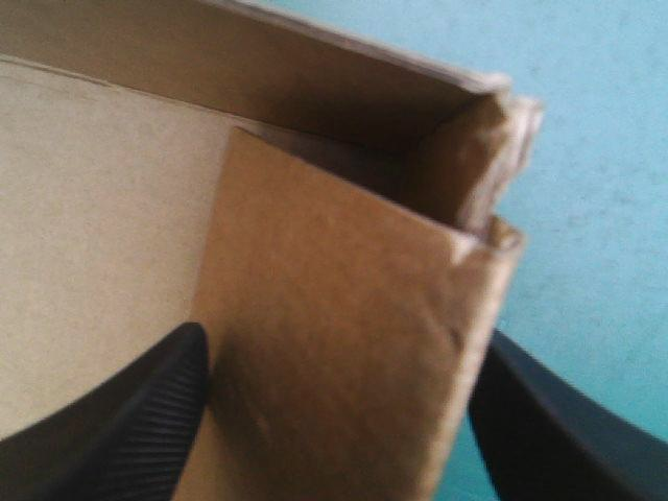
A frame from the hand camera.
Quick sanity check: the spot at (x=324, y=265) more than 20cm out from the camera? Reply YES or NO.
NO
need distance the spot at (x=324, y=265) to the spot at (x=129, y=422)
Use cm.
3.9cm
what is distance between the spot at (x=170, y=114) and the spot at (x=410, y=258)
Use cm.
11.7cm
I'd like to know the distance between the spot at (x=379, y=339) and the spot at (x=140, y=418). Use cm.
4.3cm
What depth does the camera see the spot at (x=129, y=422) at in cm?
8.1cm
